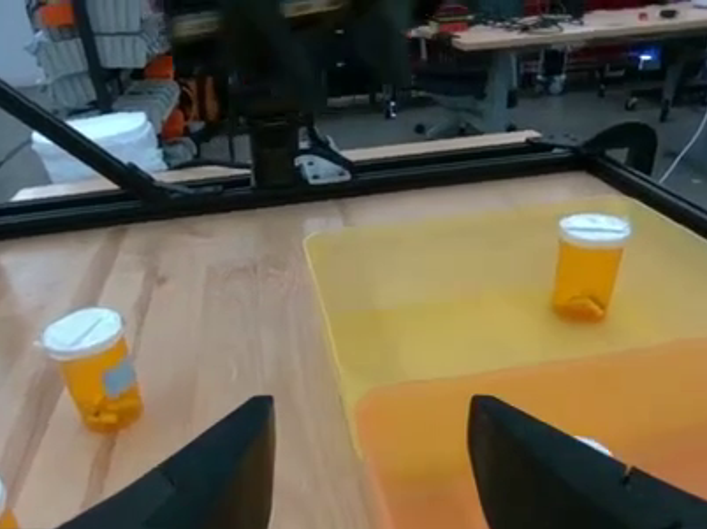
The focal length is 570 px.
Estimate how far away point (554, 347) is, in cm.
38.9
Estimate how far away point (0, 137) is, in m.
4.14
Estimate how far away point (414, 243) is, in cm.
42.9
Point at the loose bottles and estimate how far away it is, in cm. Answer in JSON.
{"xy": [94, 368], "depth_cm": 32.7}
